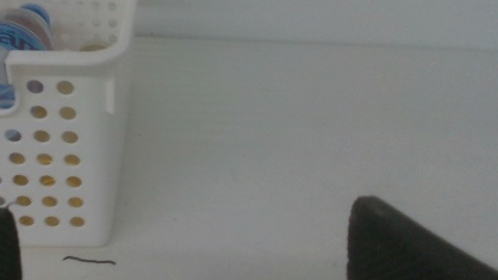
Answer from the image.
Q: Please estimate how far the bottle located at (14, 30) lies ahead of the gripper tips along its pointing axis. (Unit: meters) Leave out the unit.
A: 0.254
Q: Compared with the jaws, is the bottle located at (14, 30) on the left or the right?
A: left
